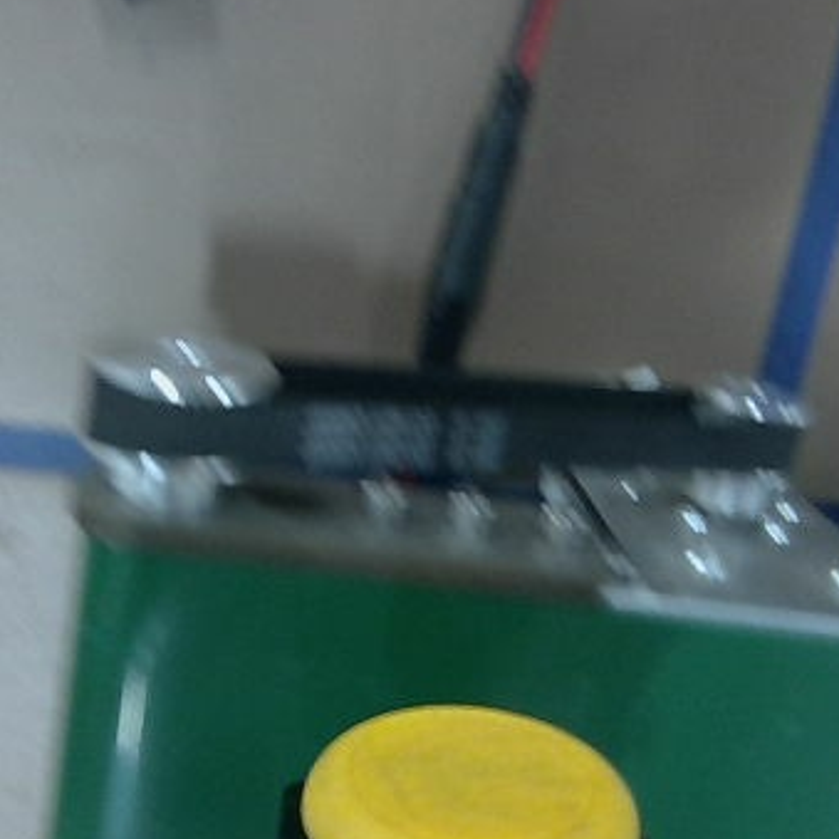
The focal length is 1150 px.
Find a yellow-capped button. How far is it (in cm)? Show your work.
Position in the image: (471, 817)
Edges: (303, 815), (637, 815)
Size in the image = 637 - 303 = 334 px
Physical size ≈ 3.9 cm
Depth = focal length × physical size / size in the image = 1150 × 3.9 / 334 = 13.4 cm
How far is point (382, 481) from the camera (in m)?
0.178
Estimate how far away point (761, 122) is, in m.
0.223
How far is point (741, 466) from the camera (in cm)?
19.8
